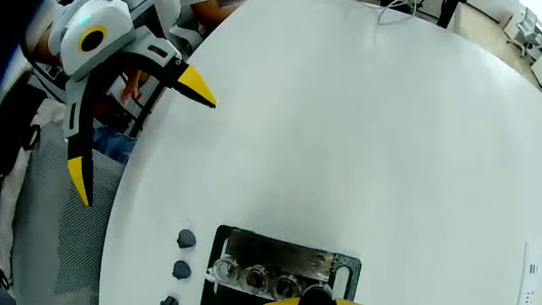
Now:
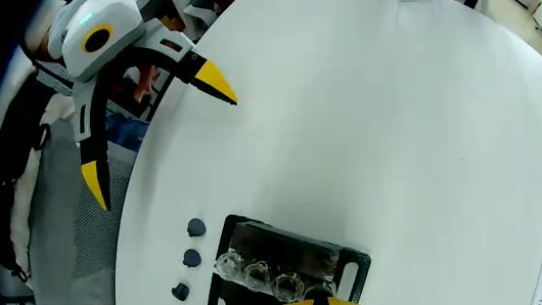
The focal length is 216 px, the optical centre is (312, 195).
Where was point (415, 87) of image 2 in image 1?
[393, 102]
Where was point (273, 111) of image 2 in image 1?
[261, 125]
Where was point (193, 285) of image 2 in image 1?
[183, 297]
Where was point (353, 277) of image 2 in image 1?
[345, 281]
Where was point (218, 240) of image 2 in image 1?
[209, 250]
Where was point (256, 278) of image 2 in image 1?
[252, 283]
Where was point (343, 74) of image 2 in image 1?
[326, 91]
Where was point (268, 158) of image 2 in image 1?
[257, 169]
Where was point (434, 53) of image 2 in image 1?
[410, 71]
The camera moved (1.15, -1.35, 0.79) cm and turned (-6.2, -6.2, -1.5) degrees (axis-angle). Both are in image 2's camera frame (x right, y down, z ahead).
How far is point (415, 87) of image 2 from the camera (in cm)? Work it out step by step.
Match in image 1: (393, 102)
Lens distortion: too large to triangulate
Depth ≈ 20.3 cm
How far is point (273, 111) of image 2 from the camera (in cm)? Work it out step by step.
Match in image 1: (261, 125)
Lens distortion: too large to triangulate
Depth ≈ 21.3 cm
